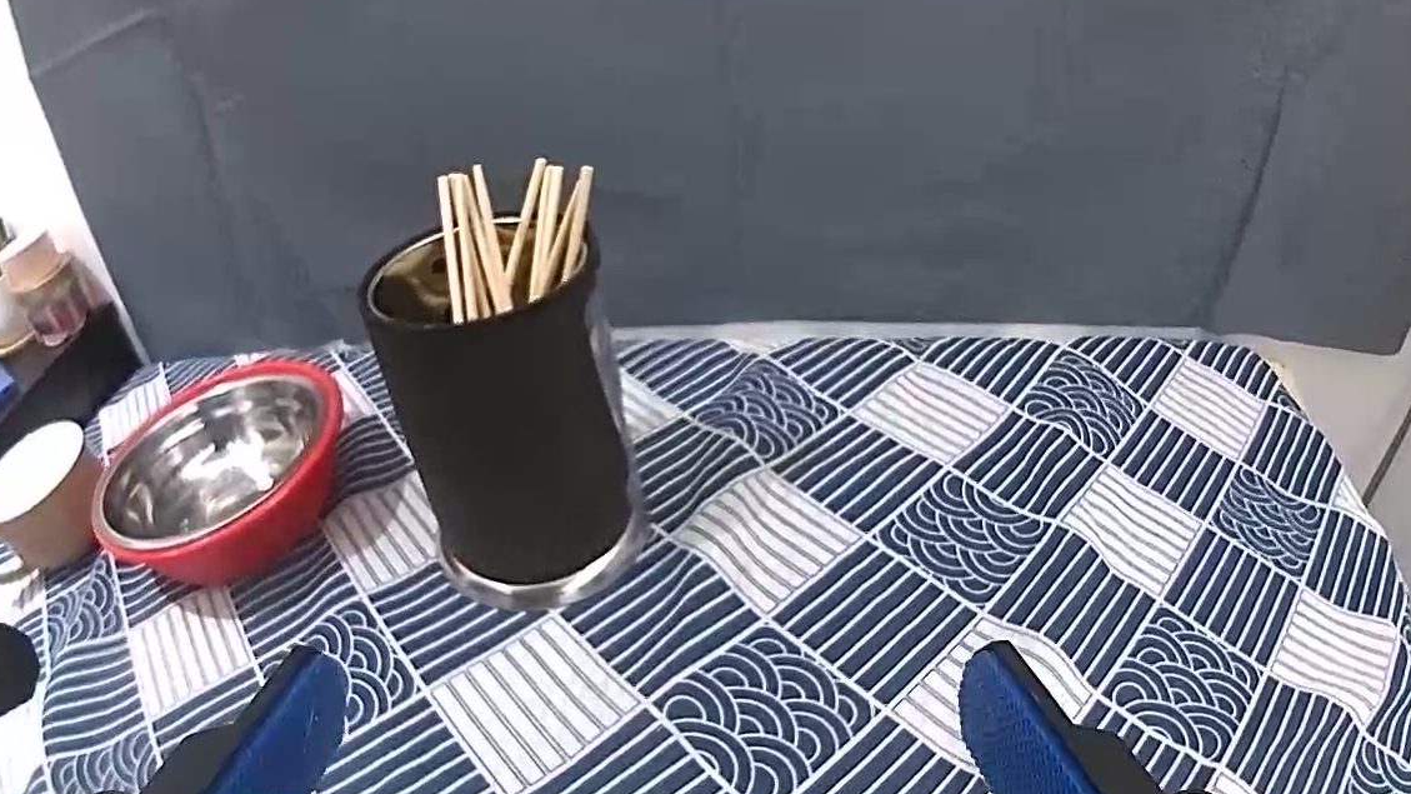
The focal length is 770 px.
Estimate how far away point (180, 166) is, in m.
0.492
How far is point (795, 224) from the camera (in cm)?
47.2
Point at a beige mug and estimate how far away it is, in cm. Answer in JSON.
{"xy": [35, 499], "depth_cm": 38.5}
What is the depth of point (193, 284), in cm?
56.5
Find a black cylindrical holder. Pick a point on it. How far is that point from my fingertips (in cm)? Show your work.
Where the fingertips would meet: pixel (645, 652), depth ≈ 12.9 cm
Black cylindrical holder: pixel (508, 409), depth ≈ 30.9 cm
Ahead = object depth - fingertip depth = 30.9 - 12.9 = 18.0 cm
Right of the fingertips ≈ -5.4 cm
Down from the fingertips ≈ -4.9 cm
Straight-line distance = sqrt(ahead^2 + right^2 + down^2) = sqrt(18.0^2 + (-5.4)^2 + (-4.9)^2) = 19.4 cm
